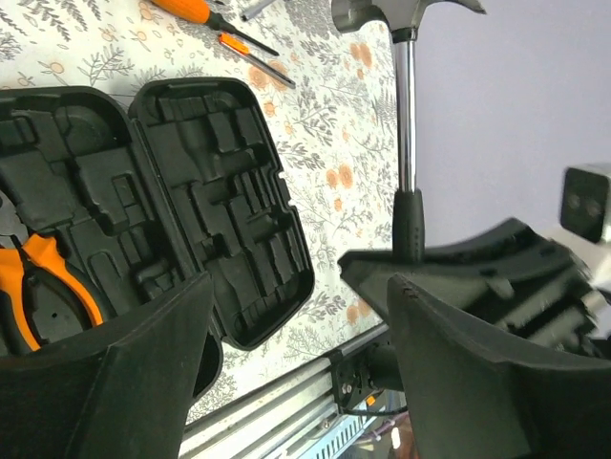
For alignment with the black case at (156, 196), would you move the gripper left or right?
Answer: From what I can see, left.
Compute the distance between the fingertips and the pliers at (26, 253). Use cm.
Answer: roughly 19.4 centimeters
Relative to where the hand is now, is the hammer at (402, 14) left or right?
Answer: For the hammer at (402, 14), it's right.
